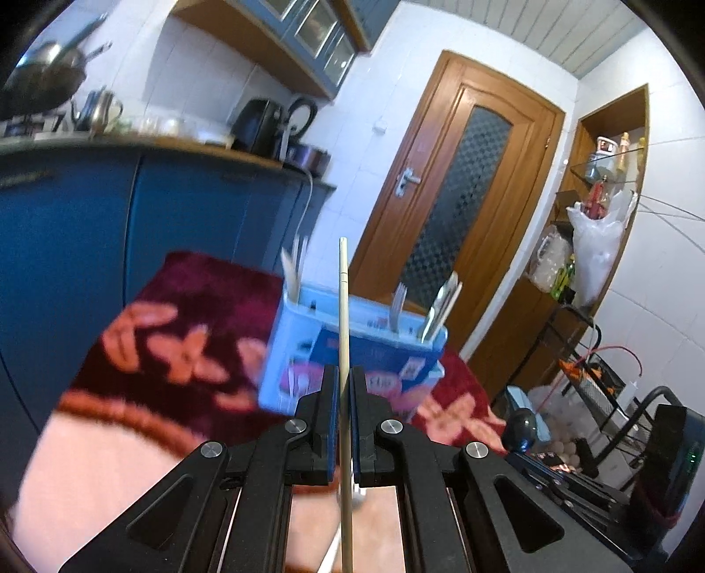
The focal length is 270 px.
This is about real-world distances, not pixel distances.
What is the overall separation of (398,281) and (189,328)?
1.392 m

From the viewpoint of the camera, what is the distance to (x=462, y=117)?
1.185 meters

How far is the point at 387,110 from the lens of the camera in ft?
4.247

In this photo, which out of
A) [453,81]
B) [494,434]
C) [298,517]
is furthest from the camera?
[453,81]

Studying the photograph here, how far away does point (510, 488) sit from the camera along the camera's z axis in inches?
1.95

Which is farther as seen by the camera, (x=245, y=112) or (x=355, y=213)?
(x=355, y=213)

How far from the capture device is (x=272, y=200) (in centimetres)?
100.7

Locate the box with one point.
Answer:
(352, 347)

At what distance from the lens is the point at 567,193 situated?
91.1 centimetres

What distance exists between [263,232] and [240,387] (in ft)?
2.992

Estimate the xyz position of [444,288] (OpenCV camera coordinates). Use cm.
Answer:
(11.9, -1.7, 31.7)

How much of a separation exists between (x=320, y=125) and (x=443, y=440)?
66.92 inches

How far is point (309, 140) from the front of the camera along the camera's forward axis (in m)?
1.452

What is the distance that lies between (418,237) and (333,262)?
536 mm

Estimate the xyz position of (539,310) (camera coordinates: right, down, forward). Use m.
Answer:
(0.830, 0.039, 0.959)

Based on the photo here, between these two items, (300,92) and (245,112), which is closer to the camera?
(245,112)

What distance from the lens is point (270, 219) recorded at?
1065 mm

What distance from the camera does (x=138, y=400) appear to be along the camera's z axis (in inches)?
6.99
